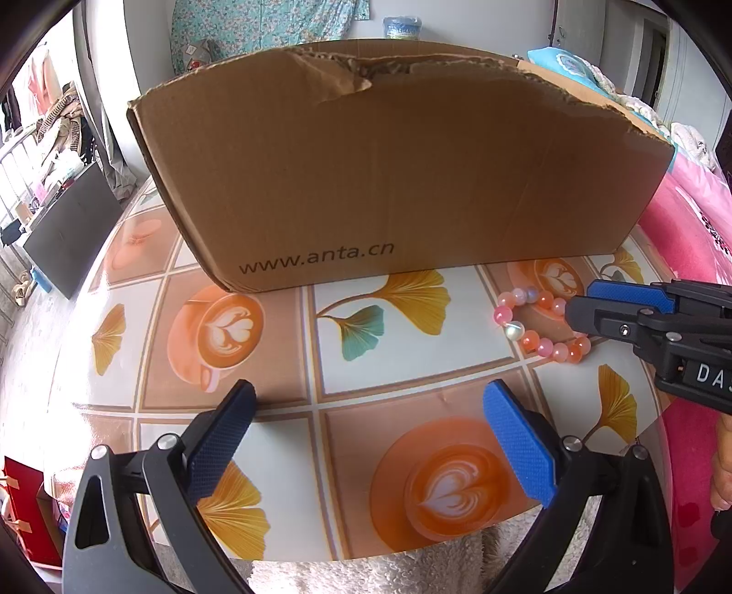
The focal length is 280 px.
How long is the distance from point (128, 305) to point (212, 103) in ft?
0.513

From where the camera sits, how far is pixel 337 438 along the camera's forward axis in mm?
105

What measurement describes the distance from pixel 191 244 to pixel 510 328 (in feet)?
0.517

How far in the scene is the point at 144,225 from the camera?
193 millimetres

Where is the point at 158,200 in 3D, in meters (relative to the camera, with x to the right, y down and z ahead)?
(-0.215, -0.111, 0.215)

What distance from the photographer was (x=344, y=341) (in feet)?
0.427

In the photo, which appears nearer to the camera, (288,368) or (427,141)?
(427,141)

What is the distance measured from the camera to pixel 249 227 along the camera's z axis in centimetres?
10.8

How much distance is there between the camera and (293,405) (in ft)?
0.370

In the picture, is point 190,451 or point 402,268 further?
point 402,268

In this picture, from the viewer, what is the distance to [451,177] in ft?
0.335

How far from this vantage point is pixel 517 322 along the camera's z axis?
12.6 centimetres

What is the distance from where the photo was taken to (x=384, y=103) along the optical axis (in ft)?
0.238

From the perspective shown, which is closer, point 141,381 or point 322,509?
point 322,509

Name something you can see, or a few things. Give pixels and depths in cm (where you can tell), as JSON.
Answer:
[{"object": "cardboard box", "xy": [389, 174], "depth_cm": 9.8}, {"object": "table", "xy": [320, 402], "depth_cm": 11.4}, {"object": "fluffy white cloth", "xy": [389, 571]}]

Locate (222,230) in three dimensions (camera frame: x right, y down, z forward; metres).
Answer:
(-0.062, -0.033, 0.106)

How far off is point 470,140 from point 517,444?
10.9 cm

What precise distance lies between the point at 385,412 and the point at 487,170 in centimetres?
11.0
